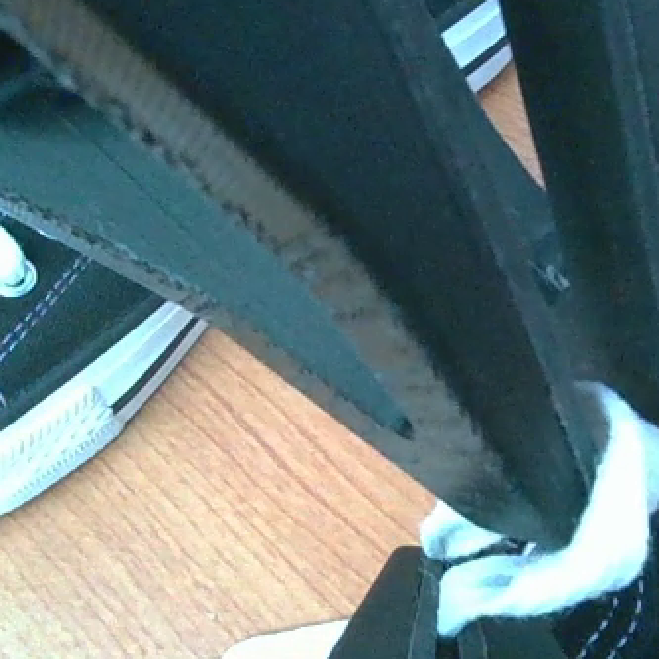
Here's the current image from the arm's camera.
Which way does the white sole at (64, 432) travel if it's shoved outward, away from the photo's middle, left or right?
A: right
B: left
B: left

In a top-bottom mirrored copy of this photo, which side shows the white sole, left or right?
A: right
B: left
B: left

